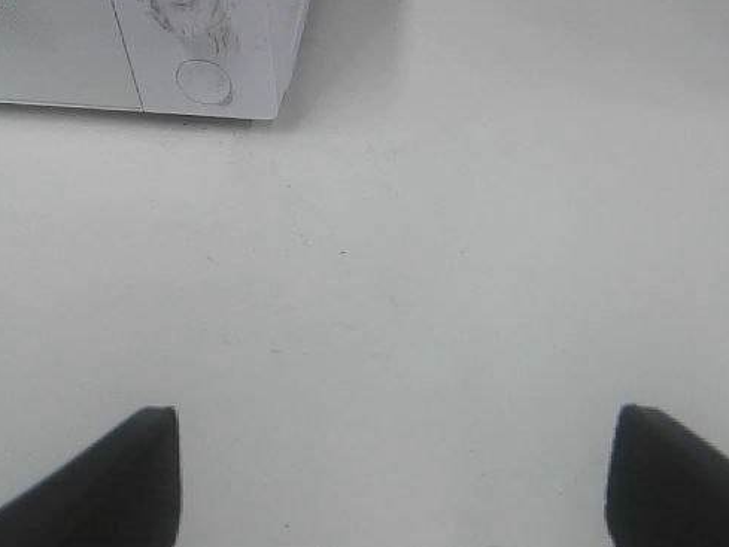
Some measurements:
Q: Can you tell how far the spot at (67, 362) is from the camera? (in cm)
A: 41.6 cm.
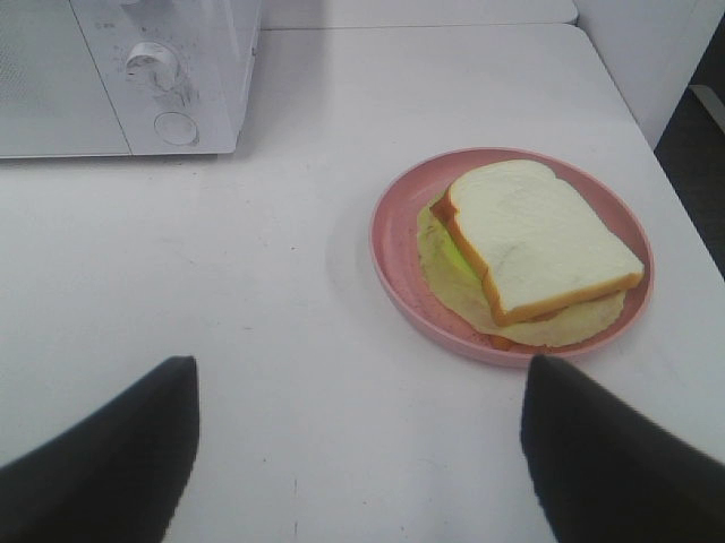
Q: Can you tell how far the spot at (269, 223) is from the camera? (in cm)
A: 48.5 cm.
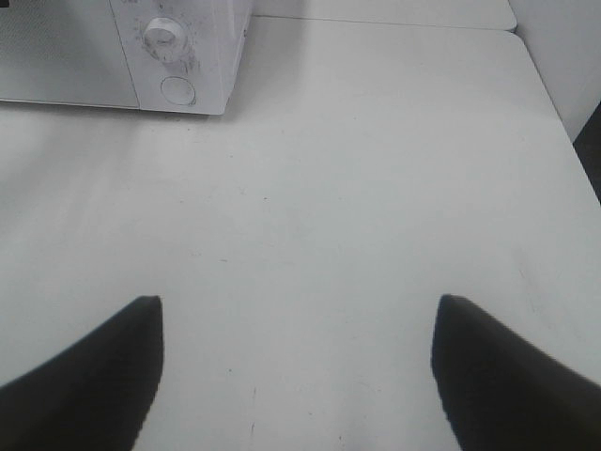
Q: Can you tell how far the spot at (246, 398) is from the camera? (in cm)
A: 34.4 cm.
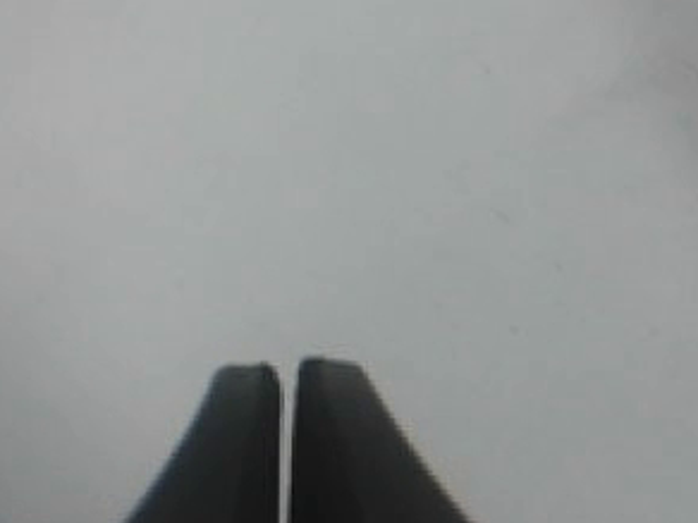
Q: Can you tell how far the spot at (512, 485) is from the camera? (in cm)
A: 23.9 cm.
